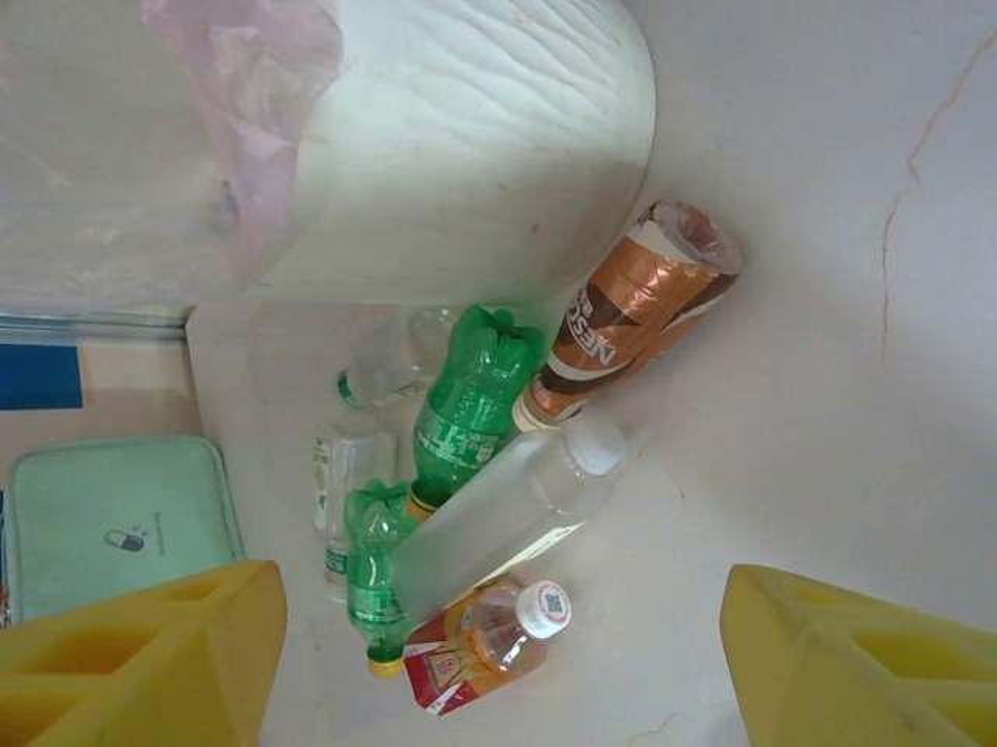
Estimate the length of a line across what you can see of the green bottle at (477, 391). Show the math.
Physical size ≈ 15.8 cm
Edges: (422, 517), (511, 314)
Size in the image = √((511 − 422)² + (517 − 314)²) = 222 px
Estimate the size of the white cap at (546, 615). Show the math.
Physical size ≈ 3.1 cm
Edges: (531, 585), (556, 634)
Size in the image = √((556 − 531)² + (634 − 585)²) = 55 px
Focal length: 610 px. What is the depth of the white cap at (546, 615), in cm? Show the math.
Distance from the camera = focal length × physical size ÷ size in the image = 610 × 3.1 ÷ 55 = 34.4 cm
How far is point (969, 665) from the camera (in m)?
0.065
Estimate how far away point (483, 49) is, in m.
0.247
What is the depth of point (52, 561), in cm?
63.2
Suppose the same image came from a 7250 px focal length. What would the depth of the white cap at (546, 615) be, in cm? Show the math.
Distance from the camera = focal length × physical size ÷ size in the image = 7250 × 3.1 ÷ 55 = 408.6 cm
